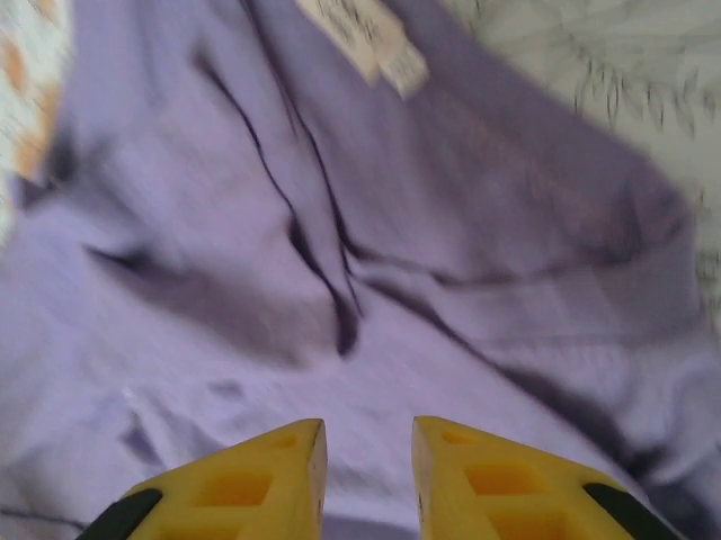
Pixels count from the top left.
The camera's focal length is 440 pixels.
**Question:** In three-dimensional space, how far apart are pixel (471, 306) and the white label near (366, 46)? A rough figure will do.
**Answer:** 8 cm

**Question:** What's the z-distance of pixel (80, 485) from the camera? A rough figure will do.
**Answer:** 33 cm

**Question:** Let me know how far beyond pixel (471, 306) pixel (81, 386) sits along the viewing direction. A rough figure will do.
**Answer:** 15 cm

